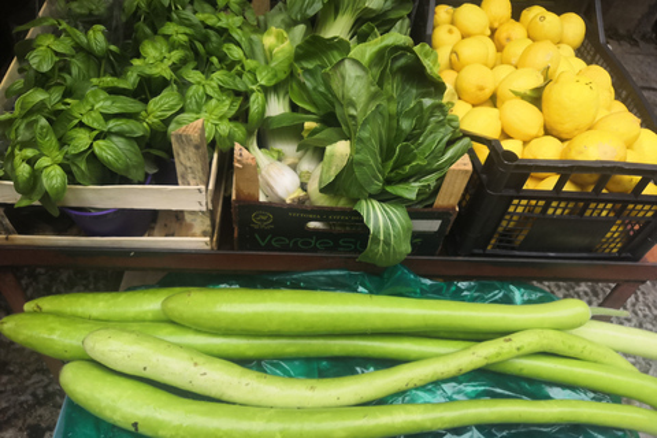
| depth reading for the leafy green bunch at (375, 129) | 705 millimeters |
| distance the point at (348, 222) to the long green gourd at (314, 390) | 237 millimeters |
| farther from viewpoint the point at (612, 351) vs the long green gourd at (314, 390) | The point at (612, 351) |
